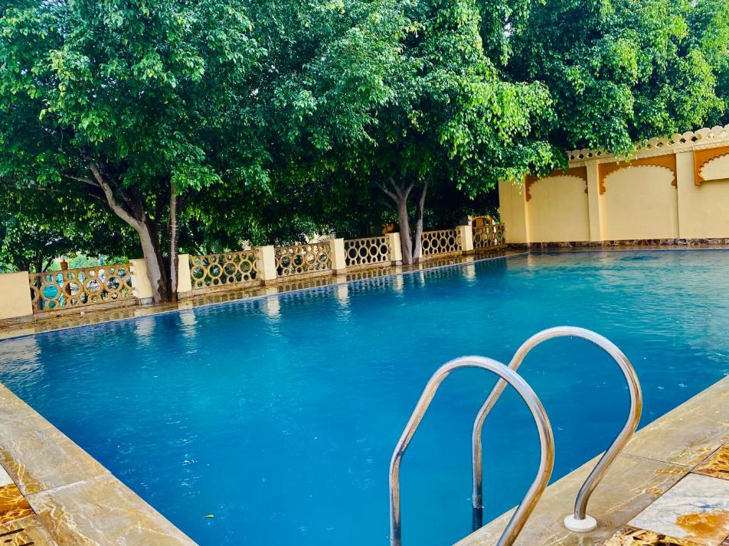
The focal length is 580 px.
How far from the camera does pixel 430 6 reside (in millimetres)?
13998

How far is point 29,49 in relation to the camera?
372 inches

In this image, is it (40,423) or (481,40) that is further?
(481,40)

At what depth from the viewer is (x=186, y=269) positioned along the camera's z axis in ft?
48.4

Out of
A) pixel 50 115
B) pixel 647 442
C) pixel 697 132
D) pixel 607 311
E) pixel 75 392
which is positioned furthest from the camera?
pixel 697 132

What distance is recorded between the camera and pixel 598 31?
55.9ft

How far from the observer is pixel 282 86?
38.7 ft

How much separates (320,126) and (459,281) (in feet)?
16.2

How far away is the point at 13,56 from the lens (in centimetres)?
922

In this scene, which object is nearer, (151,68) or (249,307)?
(151,68)

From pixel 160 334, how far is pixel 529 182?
1624 centimetres

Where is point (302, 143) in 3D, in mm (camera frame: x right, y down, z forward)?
(-1597, -3359, 14968)

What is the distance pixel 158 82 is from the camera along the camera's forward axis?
9.83 metres

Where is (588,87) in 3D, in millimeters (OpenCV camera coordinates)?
(6451, -5354, 16750)

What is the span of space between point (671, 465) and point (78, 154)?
1247 centimetres

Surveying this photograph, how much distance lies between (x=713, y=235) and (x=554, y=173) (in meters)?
5.64

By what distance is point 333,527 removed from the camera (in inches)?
135

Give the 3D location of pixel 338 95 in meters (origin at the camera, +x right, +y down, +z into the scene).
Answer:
(-0.54, -3.63, 11.80)

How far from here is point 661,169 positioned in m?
18.7

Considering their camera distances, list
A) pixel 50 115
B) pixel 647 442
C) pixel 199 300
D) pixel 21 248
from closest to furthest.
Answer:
pixel 647 442
pixel 50 115
pixel 199 300
pixel 21 248

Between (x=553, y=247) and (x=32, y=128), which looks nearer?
(x=32, y=128)

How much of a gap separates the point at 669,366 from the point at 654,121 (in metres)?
14.2

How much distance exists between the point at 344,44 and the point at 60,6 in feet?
16.5
